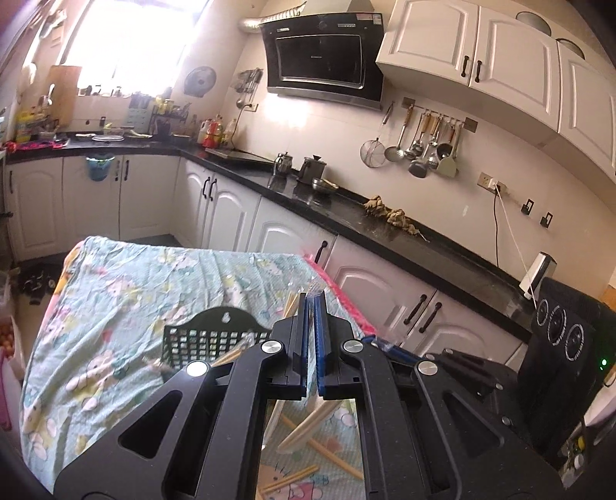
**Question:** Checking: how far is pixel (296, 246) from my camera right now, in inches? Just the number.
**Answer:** 36.9

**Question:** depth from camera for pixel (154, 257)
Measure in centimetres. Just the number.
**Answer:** 55.4

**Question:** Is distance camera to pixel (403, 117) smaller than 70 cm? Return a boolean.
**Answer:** false

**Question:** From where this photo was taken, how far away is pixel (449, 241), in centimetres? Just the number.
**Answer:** 107.3

